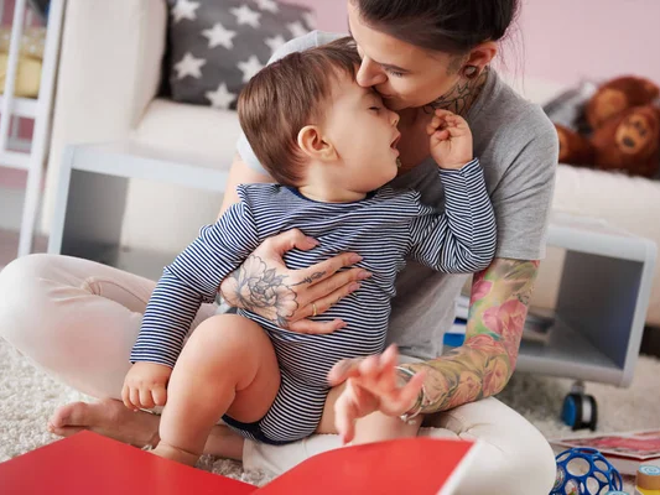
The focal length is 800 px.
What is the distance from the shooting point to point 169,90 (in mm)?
2505

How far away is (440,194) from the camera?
3.47 ft

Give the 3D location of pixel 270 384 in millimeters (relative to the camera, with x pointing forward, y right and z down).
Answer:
(940, -69, 160)

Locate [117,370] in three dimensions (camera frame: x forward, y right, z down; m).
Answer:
(1.02, -0.27, 0.16)

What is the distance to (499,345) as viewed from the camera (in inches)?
37.9

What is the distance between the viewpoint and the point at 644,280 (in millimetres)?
1425

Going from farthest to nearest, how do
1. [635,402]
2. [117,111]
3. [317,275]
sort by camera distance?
[117,111] > [635,402] > [317,275]

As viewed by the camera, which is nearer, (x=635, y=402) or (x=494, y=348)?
(x=494, y=348)

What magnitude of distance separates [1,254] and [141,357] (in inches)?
56.8

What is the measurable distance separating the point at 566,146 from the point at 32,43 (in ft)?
5.22

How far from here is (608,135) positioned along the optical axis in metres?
2.48

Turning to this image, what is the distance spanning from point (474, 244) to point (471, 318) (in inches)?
4.0

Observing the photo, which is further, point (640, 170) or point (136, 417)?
point (640, 170)

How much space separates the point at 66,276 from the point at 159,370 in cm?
24

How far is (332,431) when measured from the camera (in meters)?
0.96

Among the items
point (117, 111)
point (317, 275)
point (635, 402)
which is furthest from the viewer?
point (117, 111)

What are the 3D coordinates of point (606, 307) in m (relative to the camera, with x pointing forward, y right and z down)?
(1.59, 0.55, 0.12)

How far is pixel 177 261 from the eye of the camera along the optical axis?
95 cm

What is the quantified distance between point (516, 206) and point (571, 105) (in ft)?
5.79

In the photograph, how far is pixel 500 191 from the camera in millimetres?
1008

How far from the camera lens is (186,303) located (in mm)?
948

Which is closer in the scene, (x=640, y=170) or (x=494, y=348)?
(x=494, y=348)

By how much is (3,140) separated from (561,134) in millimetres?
1625
